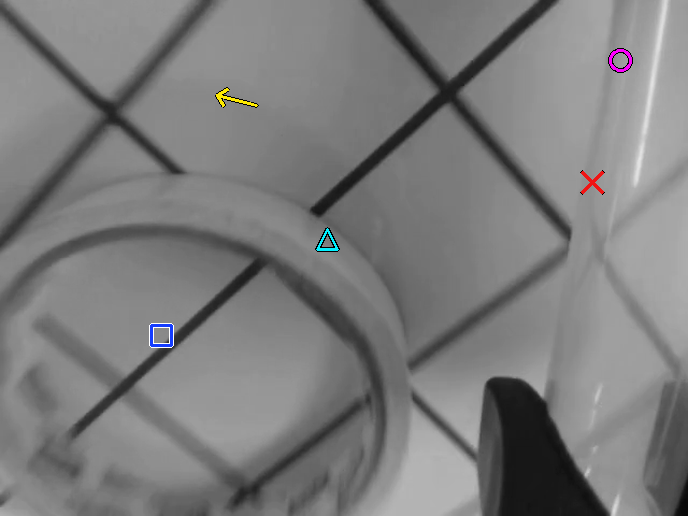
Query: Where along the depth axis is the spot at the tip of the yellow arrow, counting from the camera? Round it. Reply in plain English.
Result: Depth: 12 centimeters.
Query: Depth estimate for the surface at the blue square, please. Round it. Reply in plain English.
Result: It's about 14 centimeters away.
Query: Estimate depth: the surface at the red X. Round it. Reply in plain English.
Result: The depth is 12 centimeters.
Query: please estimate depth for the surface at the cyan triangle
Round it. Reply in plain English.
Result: Approximately 12 centimeters.
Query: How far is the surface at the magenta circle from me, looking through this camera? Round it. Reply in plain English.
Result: I'd say 11 centimeters.
